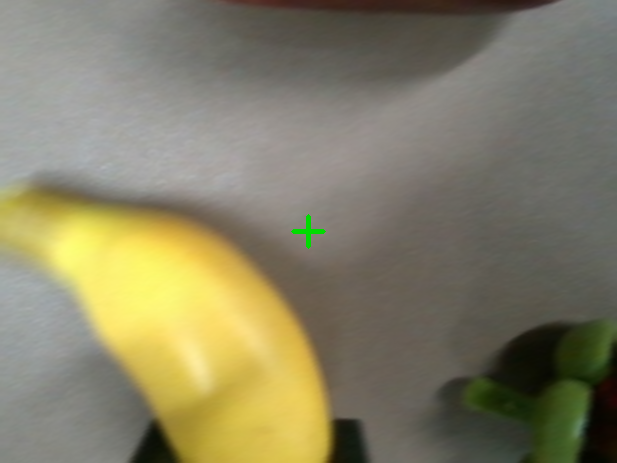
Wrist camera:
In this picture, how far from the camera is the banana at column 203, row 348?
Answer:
About 5.0 inches.
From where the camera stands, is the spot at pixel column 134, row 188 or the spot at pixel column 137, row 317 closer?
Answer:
That would be the spot at pixel column 137, row 317.
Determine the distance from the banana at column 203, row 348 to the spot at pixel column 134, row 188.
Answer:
About 2.0 inches.
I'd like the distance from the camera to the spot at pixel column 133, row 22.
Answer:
Approximately 5.8 inches.
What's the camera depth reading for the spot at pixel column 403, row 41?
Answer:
Looks like 5.9 inches.
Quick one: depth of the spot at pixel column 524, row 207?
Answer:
Roughly 6.2 inches.
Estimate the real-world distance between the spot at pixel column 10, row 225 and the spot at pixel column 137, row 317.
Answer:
Best guess: 1.8 inches.
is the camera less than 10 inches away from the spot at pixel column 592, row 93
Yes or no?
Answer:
Yes
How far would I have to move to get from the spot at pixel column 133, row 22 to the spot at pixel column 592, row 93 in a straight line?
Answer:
That's roughly 4.5 inches.
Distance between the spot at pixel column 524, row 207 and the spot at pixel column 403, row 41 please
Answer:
The distance is about 2.0 inches.
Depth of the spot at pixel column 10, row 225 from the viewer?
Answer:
Close to 5.8 inches.
